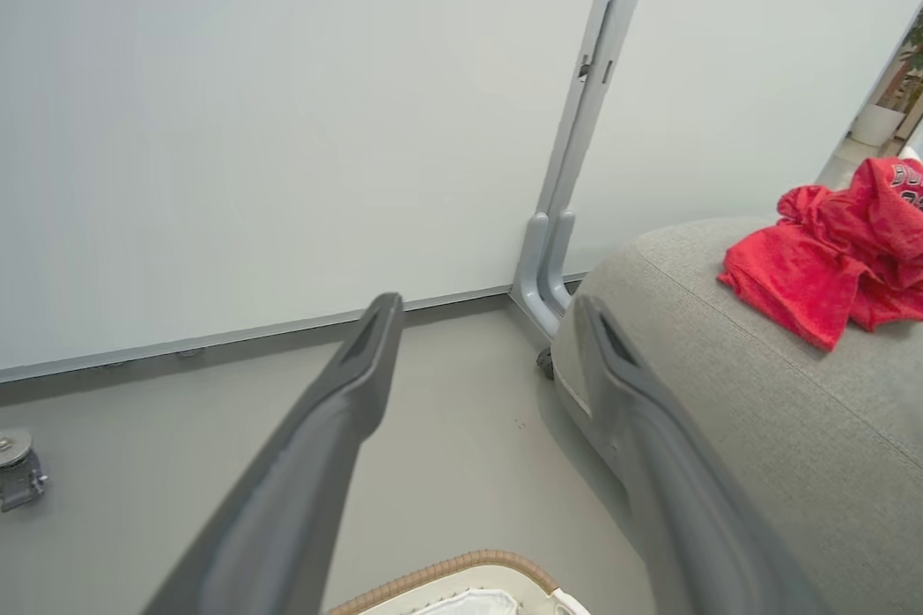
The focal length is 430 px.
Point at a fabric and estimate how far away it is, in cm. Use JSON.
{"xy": [860, 256], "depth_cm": 40.1}
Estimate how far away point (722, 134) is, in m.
0.904
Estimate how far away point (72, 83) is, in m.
0.384
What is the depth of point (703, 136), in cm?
87.9
